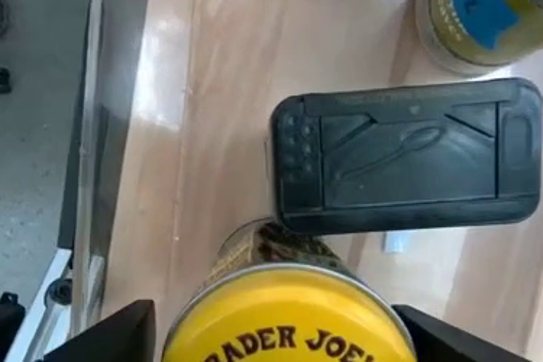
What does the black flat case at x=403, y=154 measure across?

3.0 cm

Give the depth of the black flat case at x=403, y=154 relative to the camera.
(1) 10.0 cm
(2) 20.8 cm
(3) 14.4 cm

1

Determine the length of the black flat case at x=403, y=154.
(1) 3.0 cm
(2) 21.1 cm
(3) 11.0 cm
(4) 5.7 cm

4

